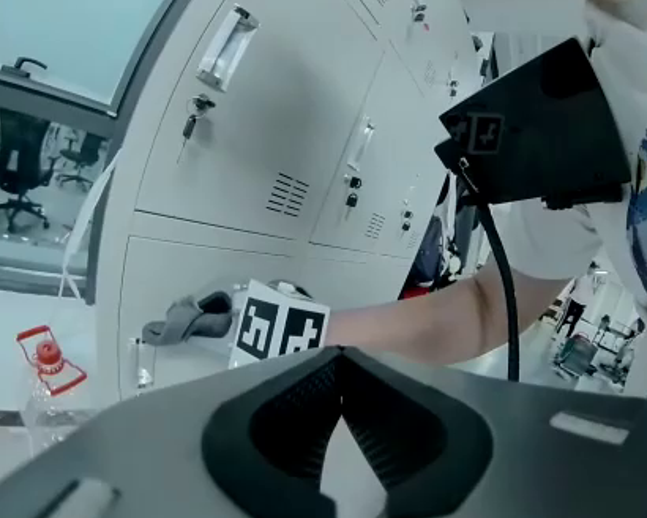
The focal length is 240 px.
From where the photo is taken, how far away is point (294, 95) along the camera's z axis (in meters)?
0.291

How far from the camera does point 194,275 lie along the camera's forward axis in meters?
0.313

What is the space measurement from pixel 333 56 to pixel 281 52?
10.0 centimetres

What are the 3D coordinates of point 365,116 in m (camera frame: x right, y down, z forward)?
(0.078, -0.272, 0.400)

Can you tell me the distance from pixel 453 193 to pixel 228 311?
4.531 feet

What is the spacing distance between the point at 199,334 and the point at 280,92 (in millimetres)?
335

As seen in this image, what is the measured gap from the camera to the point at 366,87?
37.0 cm

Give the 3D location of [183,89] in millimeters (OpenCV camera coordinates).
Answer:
(-155, -179, 201)

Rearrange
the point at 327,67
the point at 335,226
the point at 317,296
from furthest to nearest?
the point at 317,296 → the point at 335,226 → the point at 327,67

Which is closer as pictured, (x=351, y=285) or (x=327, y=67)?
(x=327, y=67)

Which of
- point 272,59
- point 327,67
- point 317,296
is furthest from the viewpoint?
point 317,296

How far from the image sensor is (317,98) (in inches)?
12.51

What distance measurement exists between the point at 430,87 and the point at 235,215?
1.977ft

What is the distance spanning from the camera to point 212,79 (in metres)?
0.214

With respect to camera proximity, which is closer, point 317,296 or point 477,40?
point 317,296

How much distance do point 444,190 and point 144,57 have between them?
4.730 feet

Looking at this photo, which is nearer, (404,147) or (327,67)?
(327,67)

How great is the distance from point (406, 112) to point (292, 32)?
1.133 ft

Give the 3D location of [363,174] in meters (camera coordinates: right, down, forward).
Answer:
(0.083, -0.175, 0.467)

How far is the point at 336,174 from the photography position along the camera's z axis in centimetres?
41.6

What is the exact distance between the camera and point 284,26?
0.230m

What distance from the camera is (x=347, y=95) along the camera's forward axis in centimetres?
35.2

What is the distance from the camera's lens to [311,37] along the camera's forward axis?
0.852ft
